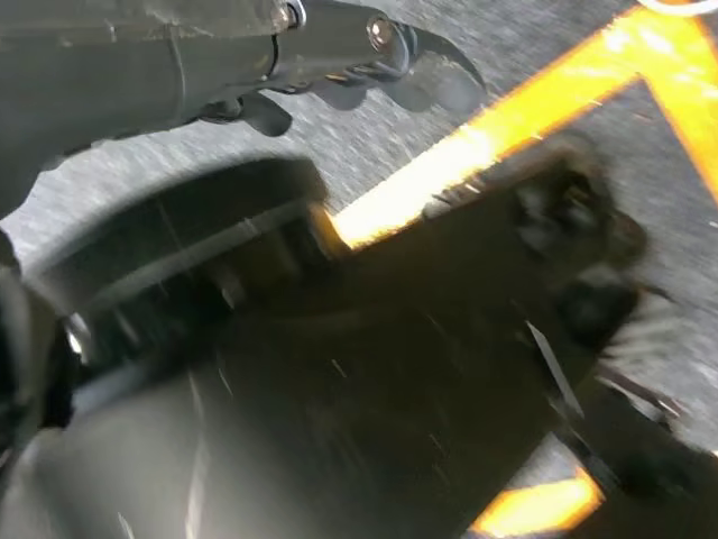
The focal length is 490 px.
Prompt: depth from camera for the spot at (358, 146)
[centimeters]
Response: 48.8

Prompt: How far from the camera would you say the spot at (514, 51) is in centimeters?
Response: 41.5

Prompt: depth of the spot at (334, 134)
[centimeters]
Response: 49.4

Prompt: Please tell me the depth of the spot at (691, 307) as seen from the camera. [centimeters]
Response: 41.9

